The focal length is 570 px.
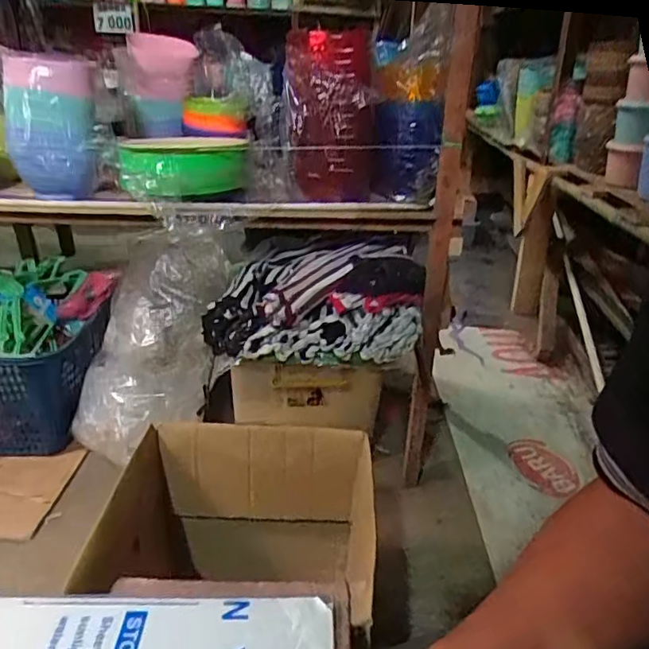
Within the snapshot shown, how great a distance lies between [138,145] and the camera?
1012 mm

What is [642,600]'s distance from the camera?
342 mm

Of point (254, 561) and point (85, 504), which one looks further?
point (85, 504)

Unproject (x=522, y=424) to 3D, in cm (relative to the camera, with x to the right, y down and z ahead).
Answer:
(56.2, 28.4, 161.6)

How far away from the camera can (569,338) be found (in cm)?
195.3

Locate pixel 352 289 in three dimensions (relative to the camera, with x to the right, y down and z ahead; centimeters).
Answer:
(5.8, -7.1, 116.8)

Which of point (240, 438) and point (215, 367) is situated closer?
point (240, 438)

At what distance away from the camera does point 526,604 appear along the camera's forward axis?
1.176 feet

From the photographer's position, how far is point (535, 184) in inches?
78.09

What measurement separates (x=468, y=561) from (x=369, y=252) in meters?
0.684

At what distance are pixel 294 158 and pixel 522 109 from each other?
1.608 m

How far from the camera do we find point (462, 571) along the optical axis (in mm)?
1153

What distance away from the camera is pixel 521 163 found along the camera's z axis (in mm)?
2214

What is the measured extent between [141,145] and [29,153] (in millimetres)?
186

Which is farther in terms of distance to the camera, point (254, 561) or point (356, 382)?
point (356, 382)

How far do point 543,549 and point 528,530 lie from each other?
982 mm

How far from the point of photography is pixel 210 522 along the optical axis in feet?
3.149

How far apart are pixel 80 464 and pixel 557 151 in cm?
169.1

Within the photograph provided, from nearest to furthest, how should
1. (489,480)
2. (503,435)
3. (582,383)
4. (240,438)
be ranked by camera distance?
(240,438) < (489,480) < (503,435) < (582,383)

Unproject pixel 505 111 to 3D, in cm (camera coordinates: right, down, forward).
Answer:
(78.2, -91.9, 245.3)

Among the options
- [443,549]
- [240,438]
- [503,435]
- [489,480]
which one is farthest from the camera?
[503,435]

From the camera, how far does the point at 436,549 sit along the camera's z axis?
47.42 inches

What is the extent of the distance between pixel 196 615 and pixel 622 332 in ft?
6.078
